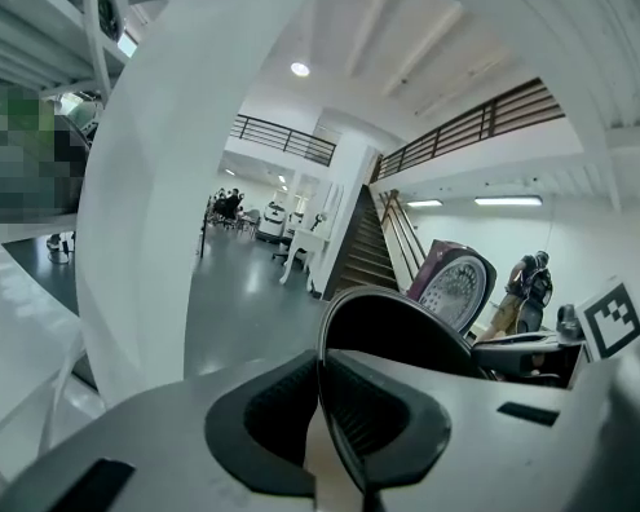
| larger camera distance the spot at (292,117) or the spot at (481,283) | spot at (292,117) |
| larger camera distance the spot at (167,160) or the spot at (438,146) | spot at (438,146) |
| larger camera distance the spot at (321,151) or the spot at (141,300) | spot at (321,151) |
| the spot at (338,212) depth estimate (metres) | 2.55 |
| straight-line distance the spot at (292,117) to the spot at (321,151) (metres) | 1.35 |
